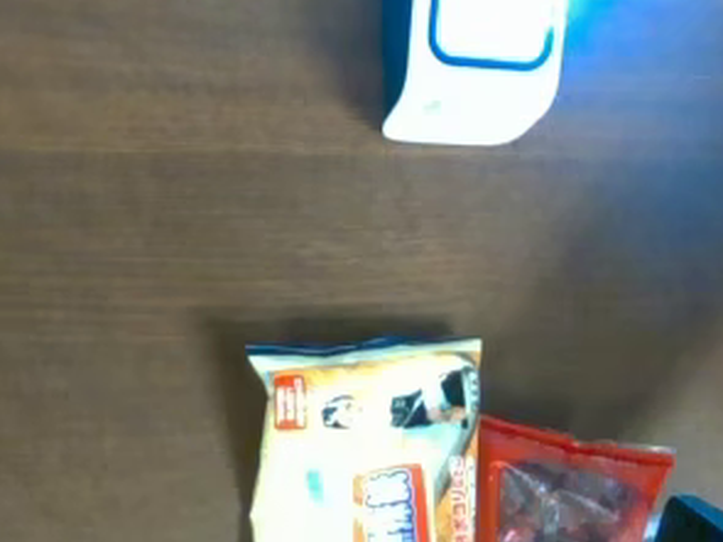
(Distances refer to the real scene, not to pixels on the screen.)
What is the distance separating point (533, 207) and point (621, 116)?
9.3cm

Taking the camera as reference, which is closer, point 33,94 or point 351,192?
point 33,94

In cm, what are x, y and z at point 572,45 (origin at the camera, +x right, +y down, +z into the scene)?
(13.6, -14.8, 53.7)

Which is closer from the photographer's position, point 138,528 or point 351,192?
point 138,528

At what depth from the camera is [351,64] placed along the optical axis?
48.6cm

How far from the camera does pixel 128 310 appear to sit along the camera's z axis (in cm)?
42.3

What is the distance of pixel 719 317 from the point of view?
541 mm

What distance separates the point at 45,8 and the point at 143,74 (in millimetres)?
66

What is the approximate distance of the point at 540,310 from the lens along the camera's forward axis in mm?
501

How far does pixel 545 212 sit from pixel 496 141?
0.06m

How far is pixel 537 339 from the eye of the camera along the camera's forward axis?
1.631 ft

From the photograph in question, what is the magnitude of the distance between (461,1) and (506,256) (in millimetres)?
155

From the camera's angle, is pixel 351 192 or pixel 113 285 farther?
pixel 351 192

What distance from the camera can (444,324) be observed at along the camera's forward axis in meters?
0.48

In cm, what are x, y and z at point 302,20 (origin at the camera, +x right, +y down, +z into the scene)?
(-3.7, -15.2, 48.0)

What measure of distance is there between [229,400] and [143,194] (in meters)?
0.12

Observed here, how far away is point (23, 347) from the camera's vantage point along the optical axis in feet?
1.32

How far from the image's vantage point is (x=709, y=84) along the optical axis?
22.31 inches

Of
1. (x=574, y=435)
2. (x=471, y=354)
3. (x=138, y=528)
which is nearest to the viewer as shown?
(x=138, y=528)

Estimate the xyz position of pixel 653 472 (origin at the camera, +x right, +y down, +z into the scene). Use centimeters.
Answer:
(15.5, 10.8, 44.8)

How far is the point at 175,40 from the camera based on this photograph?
0.45m

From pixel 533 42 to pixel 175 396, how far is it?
0.27m

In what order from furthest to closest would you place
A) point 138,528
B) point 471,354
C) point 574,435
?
point 574,435 → point 471,354 → point 138,528
